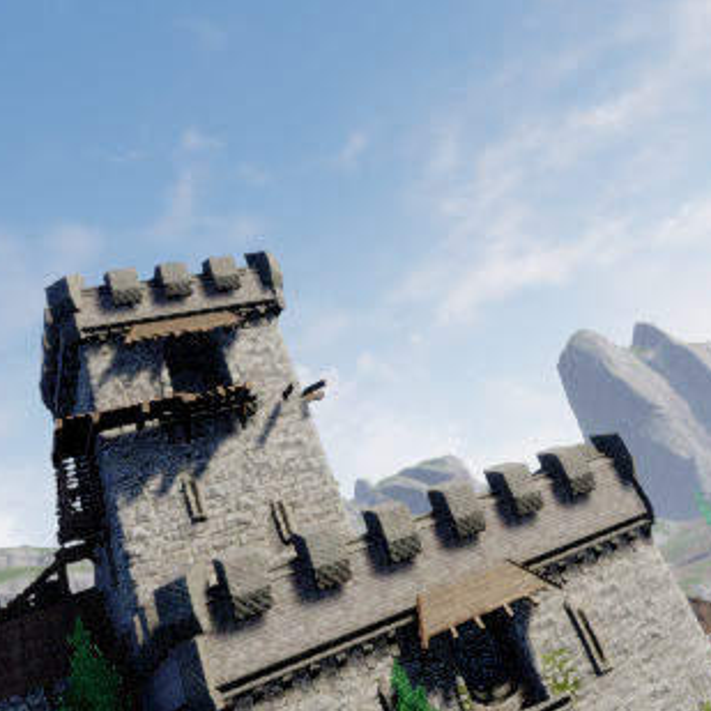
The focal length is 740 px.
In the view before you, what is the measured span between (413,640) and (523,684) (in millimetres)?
4835

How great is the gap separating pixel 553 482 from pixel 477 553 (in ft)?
16.6

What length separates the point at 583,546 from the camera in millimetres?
31930

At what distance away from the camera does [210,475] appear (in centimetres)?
3366

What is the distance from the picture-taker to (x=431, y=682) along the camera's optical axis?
27.6 meters

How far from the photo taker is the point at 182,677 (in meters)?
24.7

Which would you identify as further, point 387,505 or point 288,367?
point 288,367

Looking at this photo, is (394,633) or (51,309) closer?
(394,633)

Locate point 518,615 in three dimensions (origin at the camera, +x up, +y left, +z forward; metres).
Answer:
(-9.53, -6.08, 29.87)

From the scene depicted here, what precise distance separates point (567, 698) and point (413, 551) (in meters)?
7.19

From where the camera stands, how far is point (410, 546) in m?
28.7

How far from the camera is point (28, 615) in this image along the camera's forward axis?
1409 inches

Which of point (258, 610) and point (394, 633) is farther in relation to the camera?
point (394, 633)

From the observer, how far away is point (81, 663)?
103 feet

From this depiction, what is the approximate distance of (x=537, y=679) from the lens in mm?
28942

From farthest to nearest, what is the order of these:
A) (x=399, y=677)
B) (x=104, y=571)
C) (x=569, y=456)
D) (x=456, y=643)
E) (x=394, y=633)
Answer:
1. (x=104, y=571)
2. (x=569, y=456)
3. (x=456, y=643)
4. (x=394, y=633)
5. (x=399, y=677)

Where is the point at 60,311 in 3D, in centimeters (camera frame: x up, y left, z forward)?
(212, 1379, 3413)

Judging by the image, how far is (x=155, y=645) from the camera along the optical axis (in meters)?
26.6

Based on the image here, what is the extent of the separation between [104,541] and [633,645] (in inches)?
873

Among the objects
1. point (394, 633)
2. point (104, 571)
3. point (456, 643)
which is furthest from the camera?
point (104, 571)

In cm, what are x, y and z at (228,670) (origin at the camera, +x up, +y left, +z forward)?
(-969, 404, 2502)

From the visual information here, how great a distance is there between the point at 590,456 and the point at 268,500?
15205mm

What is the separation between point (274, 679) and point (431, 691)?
18.4ft
